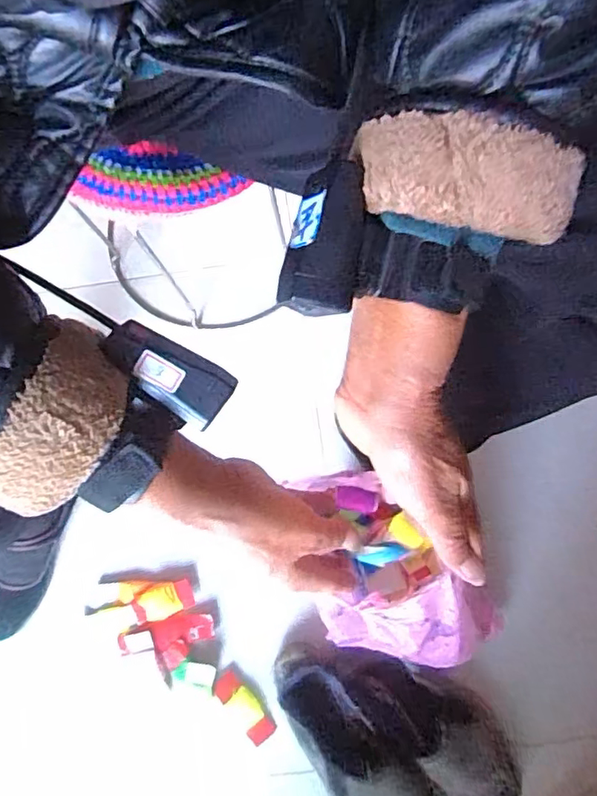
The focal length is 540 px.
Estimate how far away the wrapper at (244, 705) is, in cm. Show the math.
Edge pixels: (218, 671), (270, 736)
Actual span ~ 9.1 cm
Span in pixels = sqrt((270 - 218)**2 + (736 - 671)**2) = 83 px
Distance = focal length * actual span / span in pixels = 540 * 9.1 / 83 = 59.2 cm
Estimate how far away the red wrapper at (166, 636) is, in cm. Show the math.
Edge pixels: (117, 641), (215, 626)
Actual span ~ 11.1 cm
Span in pixels = sqrt((215 - 117)**2 + (641 - 626)**2) = 99 px
Distance = focal length * actual span / span in pixels = 540 * 11.1 / 99 = 60.5 cm
